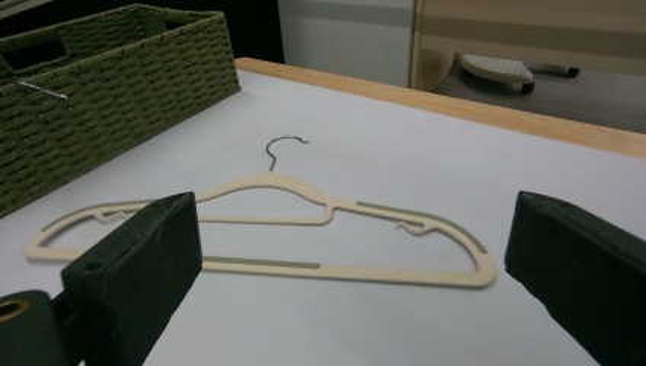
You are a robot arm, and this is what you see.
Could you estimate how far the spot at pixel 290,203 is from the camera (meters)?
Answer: I'd say 0.334 meters.
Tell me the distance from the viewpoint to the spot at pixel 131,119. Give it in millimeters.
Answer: Depth: 434 millimeters.
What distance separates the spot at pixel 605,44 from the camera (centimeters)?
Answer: About 110.4 centimeters.
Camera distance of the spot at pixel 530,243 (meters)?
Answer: Looks like 0.084 meters.
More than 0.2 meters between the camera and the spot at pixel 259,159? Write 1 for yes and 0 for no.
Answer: 1
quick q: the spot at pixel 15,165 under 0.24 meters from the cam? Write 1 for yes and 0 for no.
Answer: 0
